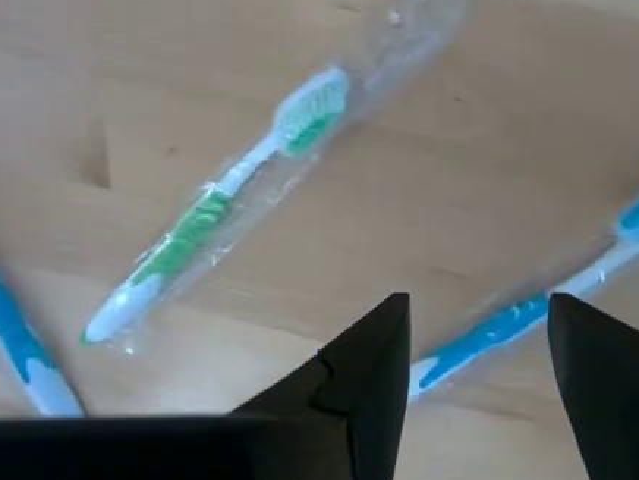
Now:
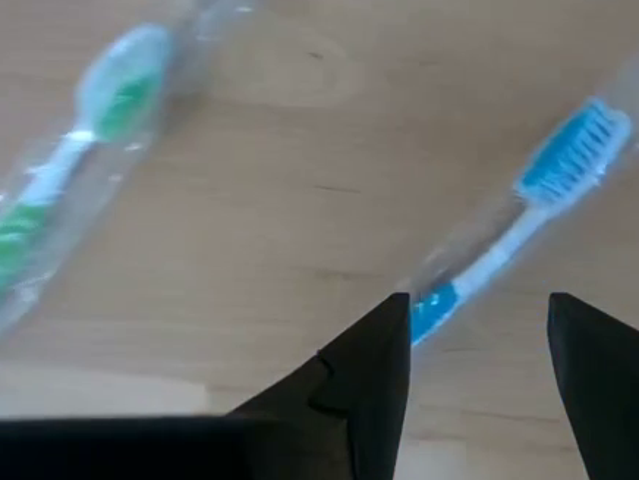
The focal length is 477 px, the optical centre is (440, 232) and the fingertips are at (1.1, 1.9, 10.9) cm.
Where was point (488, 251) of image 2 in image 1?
[579, 275]
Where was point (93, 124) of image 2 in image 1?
[280, 139]
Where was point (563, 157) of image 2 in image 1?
out of view
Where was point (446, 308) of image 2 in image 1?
[539, 314]
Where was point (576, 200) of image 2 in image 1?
out of view
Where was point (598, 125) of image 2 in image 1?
out of view
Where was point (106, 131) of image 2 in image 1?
[294, 147]
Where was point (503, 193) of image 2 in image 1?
[600, 231]
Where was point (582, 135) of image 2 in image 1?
out of view
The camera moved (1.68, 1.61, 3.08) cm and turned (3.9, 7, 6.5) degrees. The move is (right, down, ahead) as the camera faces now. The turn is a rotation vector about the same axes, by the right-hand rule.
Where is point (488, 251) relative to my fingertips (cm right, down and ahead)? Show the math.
In image 1: (579, 275)
Lens distortion: small
With the camera's turn undone = (579, 275) rotated by (-3.9, -7, -6.5) degrees = (524, 294)
Shift in y = 294 − 251 = 43 px
Pixels from centre = 294 − 232 = 62 px
Depth = (focal length × move down − pixels from centre × move ahead) ÷ shift = (477 × 1.61 − 62 × 3.08) ÷ 43 = (767.97 − 190.96) ÷ 43 = 577.01 ÷ 43 = 13.4 cm
Right of the camera = (x − centre x) × depth ÷ focal length = (488 − 440) × 13.4 ÷ 477 = 1.3 cm
Down from the camera = (y − centre y) × depth ÷ focal length = (251 − 232) × 13.4 ÷ 477 = 0.5 cm
From the fingertips = (right, down, depth) − fingertips = (1.3, 0.5, 13.4) − (1.1, 1.9, 10.9) = (0.2, -1.4, 2.5) cm
Would the fingertips close on that exact spot? no
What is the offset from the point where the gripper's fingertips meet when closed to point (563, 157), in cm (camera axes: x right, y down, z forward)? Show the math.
In image 1: out of view, so can't triangulate
Depth by eye ≈ 12.2 cm
Right of the camera = (x − centre x) × depth ÷ focal length = (563 − 440) × 12.2 ÷ 477 = 3.1 cm
Down from the camera = (y − centre y) × depth ÷ focal length = (157 − 232) × 12.2 ÷ 477 = -1.9 cm
From the fingertips = (right, down, depth) − fingertips = (3.1, -1.9, 12.2) − (1.1, 1.9, 10.9) = (2.0, -3.8, 1.3) cm
Would the fingertips close on that exact spot? no
